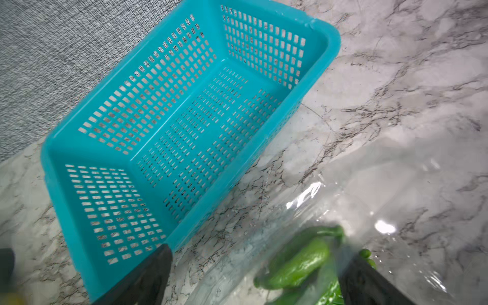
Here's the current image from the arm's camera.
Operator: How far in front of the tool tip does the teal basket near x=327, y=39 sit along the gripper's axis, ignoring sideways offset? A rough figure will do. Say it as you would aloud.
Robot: Six inches.
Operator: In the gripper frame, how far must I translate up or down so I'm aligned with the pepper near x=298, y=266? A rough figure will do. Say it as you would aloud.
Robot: Four inches down.
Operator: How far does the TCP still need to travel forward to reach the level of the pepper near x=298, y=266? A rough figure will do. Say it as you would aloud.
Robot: Two inches.
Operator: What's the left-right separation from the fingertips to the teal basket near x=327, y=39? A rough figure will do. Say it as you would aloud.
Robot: Three inches right.
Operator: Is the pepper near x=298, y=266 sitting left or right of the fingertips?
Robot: Right.
